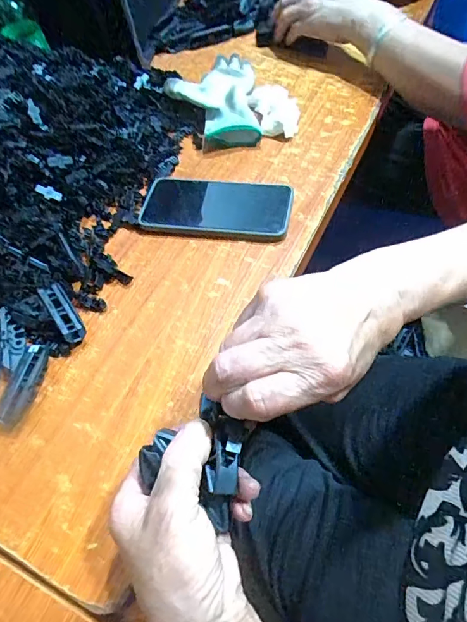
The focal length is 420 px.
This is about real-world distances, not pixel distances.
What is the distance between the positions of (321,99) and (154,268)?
34.6 cm

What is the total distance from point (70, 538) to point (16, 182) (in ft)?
1.13

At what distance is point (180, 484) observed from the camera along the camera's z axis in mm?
238

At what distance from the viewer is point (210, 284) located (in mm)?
421

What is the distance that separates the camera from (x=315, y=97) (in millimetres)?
577

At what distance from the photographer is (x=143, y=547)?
231 mm

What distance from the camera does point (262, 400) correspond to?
223 millimetres

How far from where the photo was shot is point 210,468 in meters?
0.26

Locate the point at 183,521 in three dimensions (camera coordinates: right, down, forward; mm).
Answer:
(-27, 114, 229)

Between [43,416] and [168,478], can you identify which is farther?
[43,416]

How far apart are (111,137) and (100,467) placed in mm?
384

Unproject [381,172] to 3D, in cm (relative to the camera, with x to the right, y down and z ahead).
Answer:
(26.2, -24.5, 73.1)

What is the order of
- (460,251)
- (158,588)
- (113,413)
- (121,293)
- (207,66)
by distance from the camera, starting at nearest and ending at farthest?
(158,588) < (460,251) < (113,413) < (121,293) < (207,66)

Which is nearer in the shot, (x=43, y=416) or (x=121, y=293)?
(x=43, y=416)

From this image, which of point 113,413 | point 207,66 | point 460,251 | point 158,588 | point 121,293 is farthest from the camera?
point 207,66

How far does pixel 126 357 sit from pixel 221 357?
0.17 m

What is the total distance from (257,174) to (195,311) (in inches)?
8.17

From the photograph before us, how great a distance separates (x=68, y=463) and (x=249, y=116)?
0.45 metres

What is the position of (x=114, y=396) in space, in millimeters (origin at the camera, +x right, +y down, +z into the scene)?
(-103, 74, 367)

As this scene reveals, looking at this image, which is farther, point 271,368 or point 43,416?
point 43,416

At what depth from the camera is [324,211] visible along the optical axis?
0.46m

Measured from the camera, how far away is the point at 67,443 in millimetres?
351

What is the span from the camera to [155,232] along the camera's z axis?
1.530 feet
